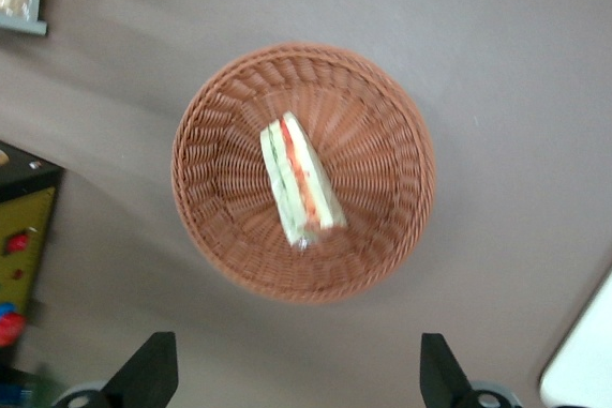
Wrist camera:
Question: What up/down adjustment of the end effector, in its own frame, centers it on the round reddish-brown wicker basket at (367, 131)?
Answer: up 84 mm

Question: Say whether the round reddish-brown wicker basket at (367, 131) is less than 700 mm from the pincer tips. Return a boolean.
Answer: true

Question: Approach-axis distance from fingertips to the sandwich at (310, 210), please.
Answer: around 243 mm

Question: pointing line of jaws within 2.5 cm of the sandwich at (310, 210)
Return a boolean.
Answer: true

